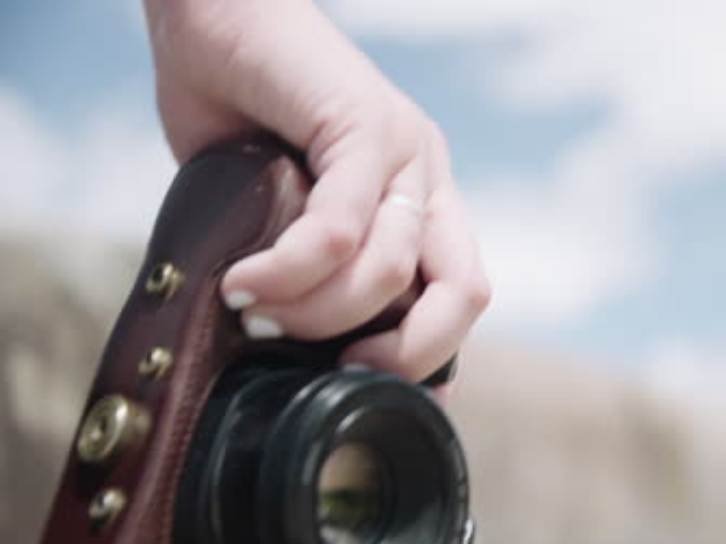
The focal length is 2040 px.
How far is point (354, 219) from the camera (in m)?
0.469
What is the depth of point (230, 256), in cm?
48.5
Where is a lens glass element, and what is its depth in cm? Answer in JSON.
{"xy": [352, 497], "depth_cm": 49.1}
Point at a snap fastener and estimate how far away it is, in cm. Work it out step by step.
Position in the image: (111, 430)
Endpoints: (79, 458), (139, 406)
Size in the image = √((139 - 79)² + (458 - 406)²) = 79 px
Physical size ≈ 1.9 cm
Depth = focal length · physical size / size in the image = 2040 · 1.9 / 79 = 49.1 cm
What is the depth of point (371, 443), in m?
0.491
